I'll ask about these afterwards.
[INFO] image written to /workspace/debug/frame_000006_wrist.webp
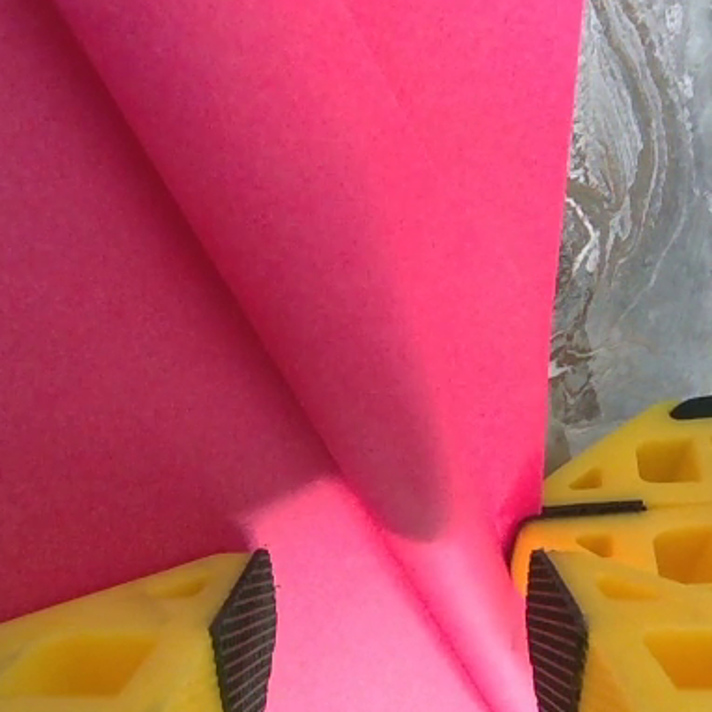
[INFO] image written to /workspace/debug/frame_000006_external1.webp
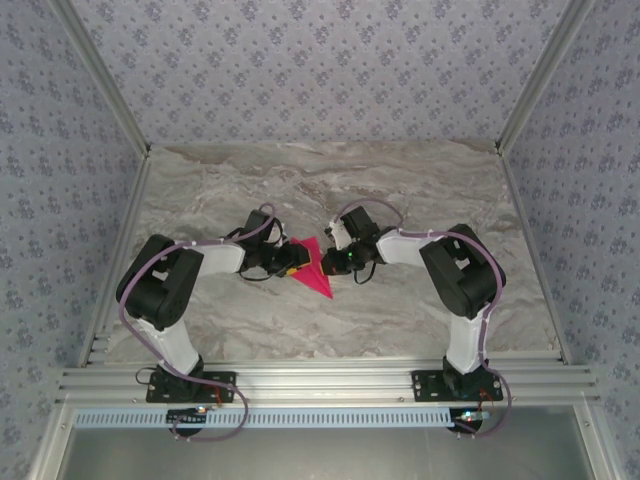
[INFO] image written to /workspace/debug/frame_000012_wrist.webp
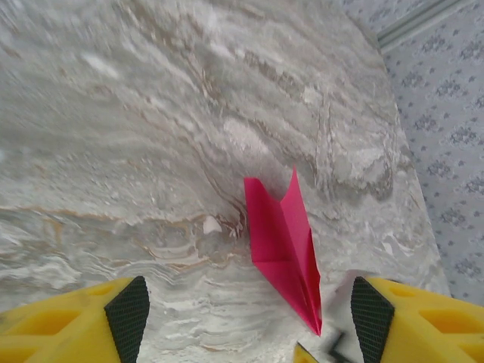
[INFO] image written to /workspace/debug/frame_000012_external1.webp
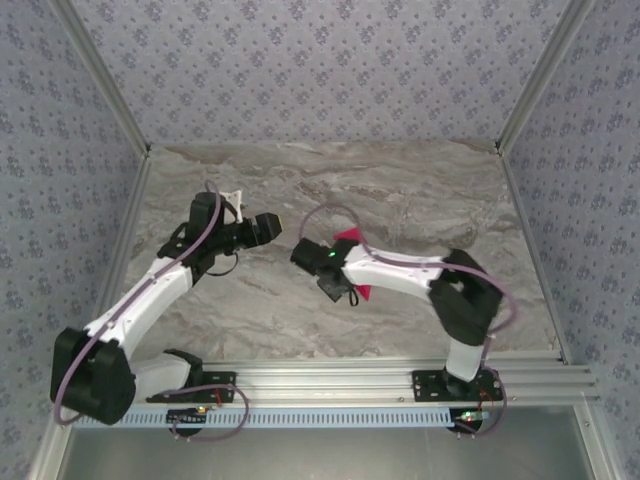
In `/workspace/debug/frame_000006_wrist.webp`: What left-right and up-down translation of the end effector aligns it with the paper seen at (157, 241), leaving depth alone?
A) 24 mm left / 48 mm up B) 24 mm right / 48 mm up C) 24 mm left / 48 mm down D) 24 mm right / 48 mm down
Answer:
A) 24 mm left / 48 mm up
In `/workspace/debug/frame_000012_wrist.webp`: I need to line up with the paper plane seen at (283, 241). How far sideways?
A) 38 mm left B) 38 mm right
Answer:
B) 38 mm right
